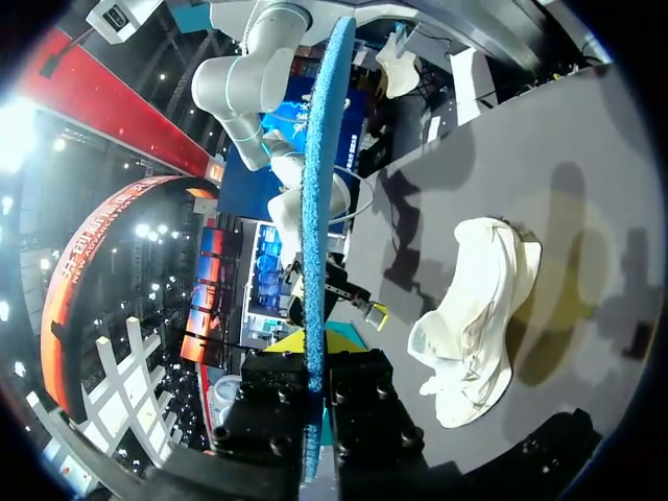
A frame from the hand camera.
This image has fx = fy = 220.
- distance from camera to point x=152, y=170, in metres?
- It's roughly 3.865 m from the lens.
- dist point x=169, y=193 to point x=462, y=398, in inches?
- Around 251.2 in.
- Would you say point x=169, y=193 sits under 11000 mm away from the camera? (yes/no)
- Yes.
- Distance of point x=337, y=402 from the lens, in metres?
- Roughly 0.063 m from the viewpoint.
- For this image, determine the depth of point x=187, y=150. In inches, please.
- Roughly 181.0 in from the viewpoint.
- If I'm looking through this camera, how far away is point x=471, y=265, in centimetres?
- Somewhere near 23.0 cm.
